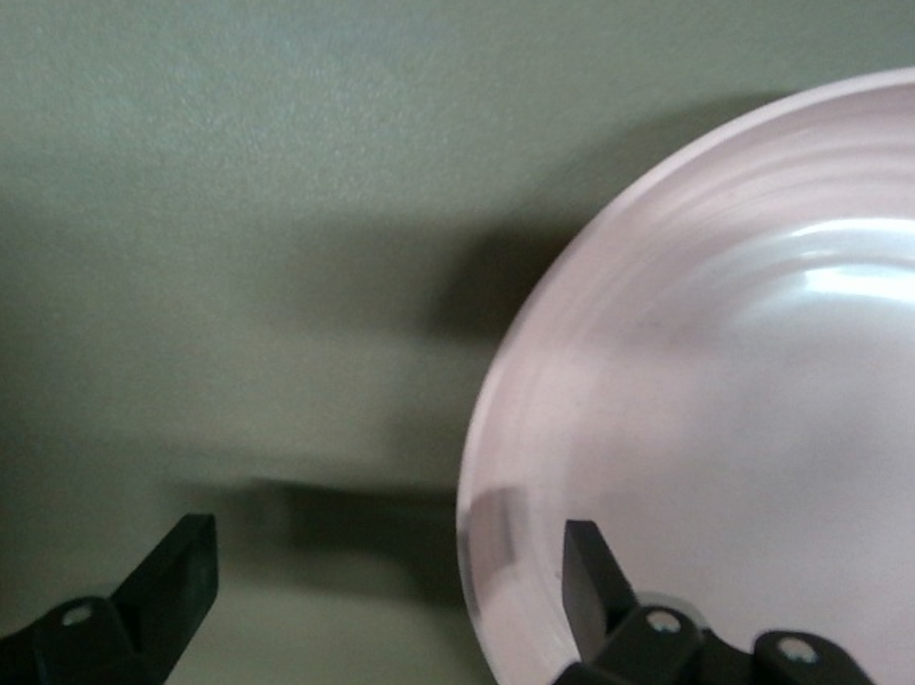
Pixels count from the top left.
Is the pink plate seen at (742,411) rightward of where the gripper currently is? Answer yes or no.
yes
